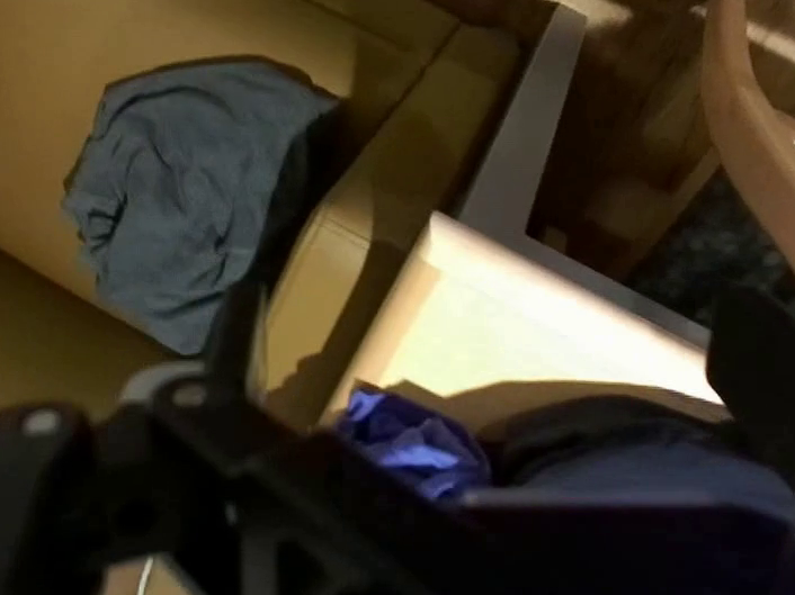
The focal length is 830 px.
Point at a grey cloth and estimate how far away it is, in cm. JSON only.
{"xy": [191, 182], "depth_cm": 87.0}
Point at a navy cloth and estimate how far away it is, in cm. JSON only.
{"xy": [417, 444], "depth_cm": 55.3}
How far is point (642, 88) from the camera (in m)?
1.23
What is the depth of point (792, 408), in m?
0.13
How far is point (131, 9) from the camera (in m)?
0.91
